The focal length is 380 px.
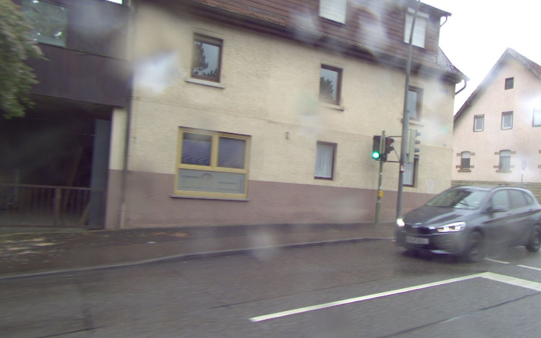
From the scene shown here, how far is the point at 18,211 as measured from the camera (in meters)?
11.8

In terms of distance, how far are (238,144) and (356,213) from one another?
4818mm

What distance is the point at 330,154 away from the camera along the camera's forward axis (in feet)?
43.3

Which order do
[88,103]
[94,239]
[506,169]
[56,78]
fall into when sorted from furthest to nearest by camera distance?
1. [506,169]
2. [88,103]
3. [56,78]
4. [94,239]

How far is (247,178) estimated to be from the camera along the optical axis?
11.9 m

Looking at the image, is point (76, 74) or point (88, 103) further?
point (88, 103)

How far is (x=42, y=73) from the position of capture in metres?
9.93

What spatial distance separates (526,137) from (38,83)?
1136 inches

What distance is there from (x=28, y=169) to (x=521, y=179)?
95.3ft

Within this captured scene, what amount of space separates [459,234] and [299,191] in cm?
580

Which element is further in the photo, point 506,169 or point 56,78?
point 506,169

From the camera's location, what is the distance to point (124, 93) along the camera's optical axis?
1073 cm

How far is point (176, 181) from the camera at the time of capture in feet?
36.9

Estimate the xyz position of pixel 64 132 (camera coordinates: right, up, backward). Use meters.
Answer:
(-9.05, 1.51, -18.00)

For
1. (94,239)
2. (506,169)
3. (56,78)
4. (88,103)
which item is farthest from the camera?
(506,169)

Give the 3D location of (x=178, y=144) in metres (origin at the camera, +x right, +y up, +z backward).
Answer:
(-2.61, 0.68, -11.26)

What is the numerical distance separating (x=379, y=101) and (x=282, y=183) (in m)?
4.81

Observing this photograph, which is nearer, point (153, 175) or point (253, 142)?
point (153, 175)

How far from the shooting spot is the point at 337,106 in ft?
42.9

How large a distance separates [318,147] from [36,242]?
8.25 meters

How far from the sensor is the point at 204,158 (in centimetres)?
1162

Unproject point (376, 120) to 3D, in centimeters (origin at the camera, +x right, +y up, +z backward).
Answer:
(388, 172, -1368)

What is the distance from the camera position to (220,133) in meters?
11.7
